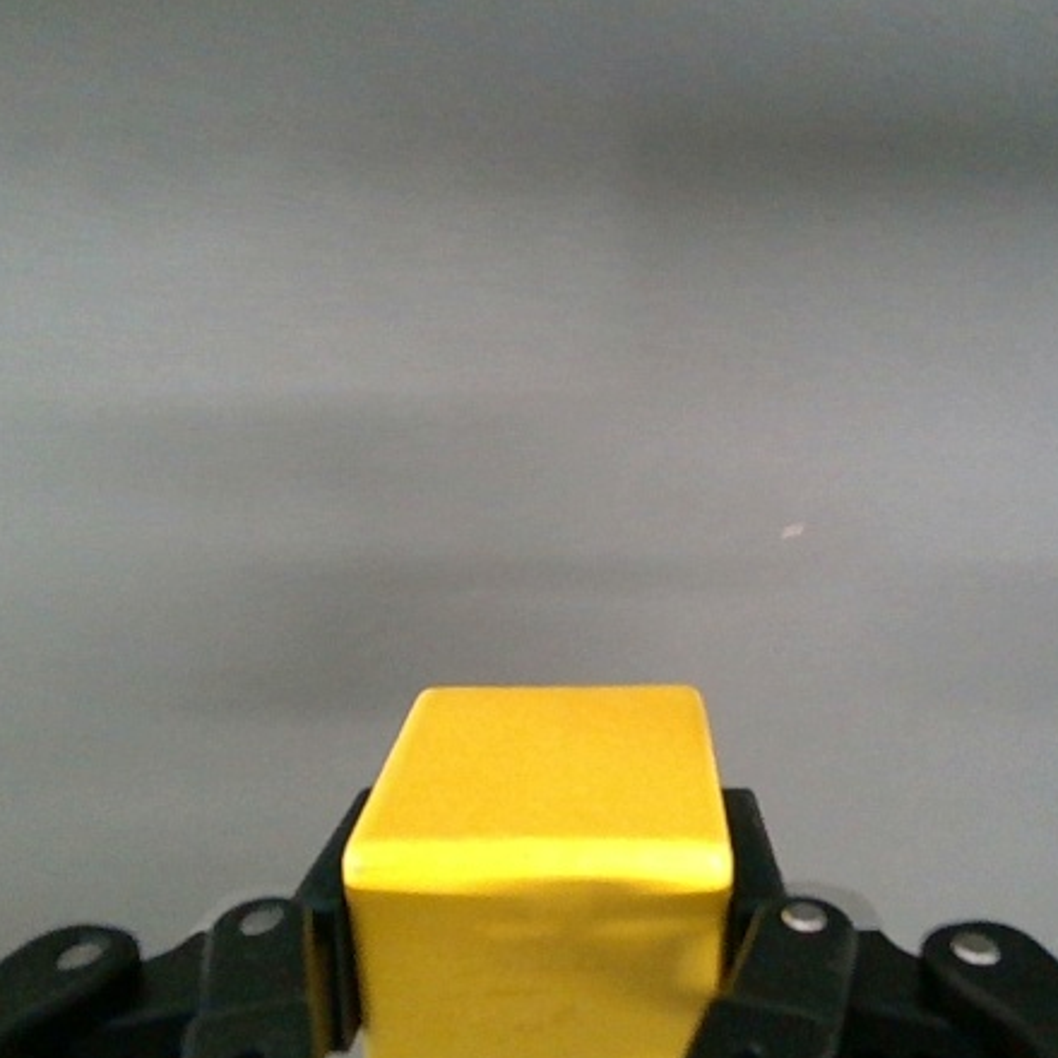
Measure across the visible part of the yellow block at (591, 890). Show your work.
True size ≈ 4.9 cm
Endpoints: (347, 890), (729, 890)
Apparent size = 729 − 347 = 382 px
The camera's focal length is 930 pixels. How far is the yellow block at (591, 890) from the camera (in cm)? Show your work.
Depth = focal length × true size ÷ apparent size = 930 × 4.9 ÷ 382 = 11.9 cm
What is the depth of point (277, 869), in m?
0.399
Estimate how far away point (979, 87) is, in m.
0.306
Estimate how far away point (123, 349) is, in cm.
34.3
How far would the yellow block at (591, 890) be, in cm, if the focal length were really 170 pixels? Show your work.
Depth = focal length × true size ÷ apparent size = 170 × 4.9 ÷ 382 = 2.2 cm
